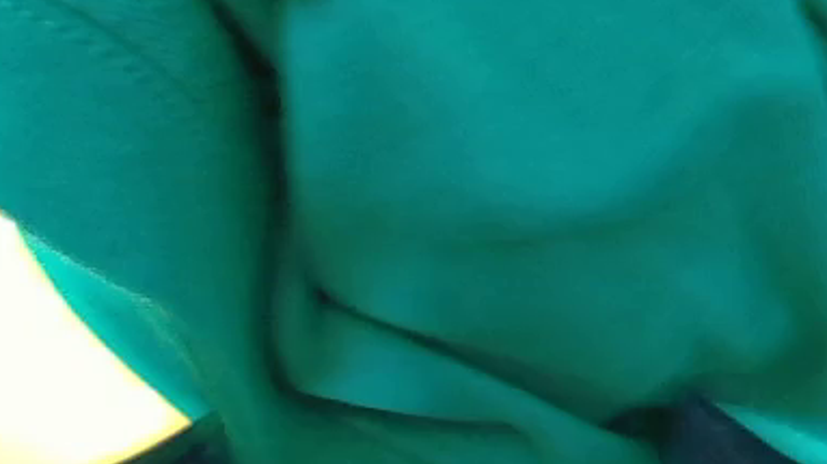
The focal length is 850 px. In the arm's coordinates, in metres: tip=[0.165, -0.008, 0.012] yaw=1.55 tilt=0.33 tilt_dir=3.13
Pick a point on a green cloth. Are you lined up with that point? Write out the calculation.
Green cloth: pixel (756, 98)
Going straight down, the gripper lands at: (473, 405)
Gap right in the image ~ 0.036 m
Gap up in the image ~ 0.062 m
Image right, in the arm's axes = (cos(yaw), sin(yaw)) = (cos(1.55), sin(1.55)) = (0.021, 1.000)
Image up, in the arm's axes = (-sin(yaw), cos(yaw)) = (-1.000, 0.021)
Move = gap right * image right + gap up * image up = 0.036 * (0.021, 1.000) + 0.062 * (-1.000, 0.021) = (-0.061, 0.037) m
Target = tip + move = (0.165, -0.008) + (-0.061, 0.037) = (0.104, 0.029) m
Distance to move = sqrt((-0.061)**2 + 0.037**2) = 0.071 m
Lined up (within 0.02 m)? 0.071 >= 0.02, so no
